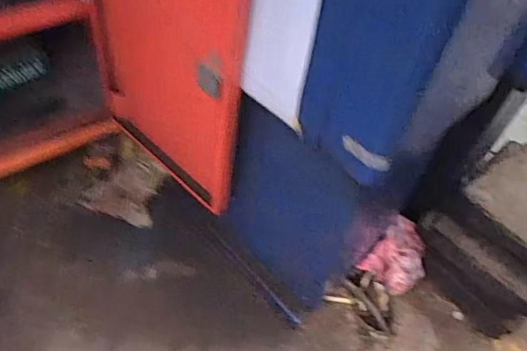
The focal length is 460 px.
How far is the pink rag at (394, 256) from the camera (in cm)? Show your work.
Edge pixels: (414, 223), (371, 276)
Actual span ~ 13.1 cm
Span in pixels = sqrt((414 - 371)**2 + (276 - 223)**2) = 68 px
Distance = focal length * actual span / span in pixels = 460 * 13.1 / 68 = 88.6 cm
